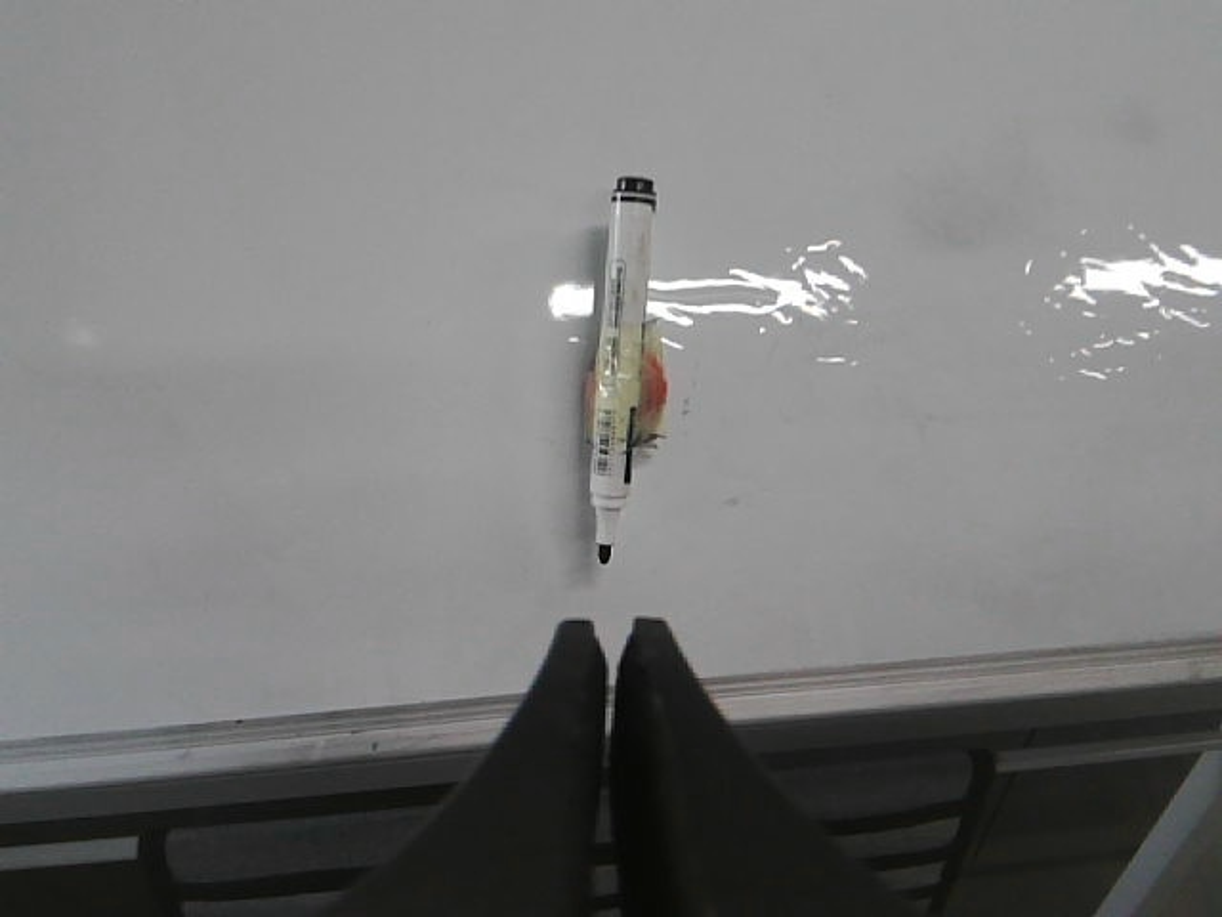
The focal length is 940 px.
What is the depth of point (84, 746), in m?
0.336
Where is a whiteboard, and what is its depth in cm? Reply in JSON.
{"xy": [302, 230], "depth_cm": 33.2}
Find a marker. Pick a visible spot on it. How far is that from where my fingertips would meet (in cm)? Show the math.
Where the fingertips would meet: pixel (609, 688), depth ≈ 11.6 cm
Marker: pixel (634, 201), depth ≈ 32.2 cm
Forward = object depth - fingertip depth = 32.2 - 11.6 = 20.6 cm
Right of the fingertips ≈ 0.8 cm
Down from the fingertips ≈ -10.8 cm
Distance = sqrt(forward^2 + right^2 + down^2) = sqrt(20.6^2 + 0.8^2 + (-10.8)^2) = 23.3 cm
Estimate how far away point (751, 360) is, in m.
0.355
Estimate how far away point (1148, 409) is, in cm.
37.5
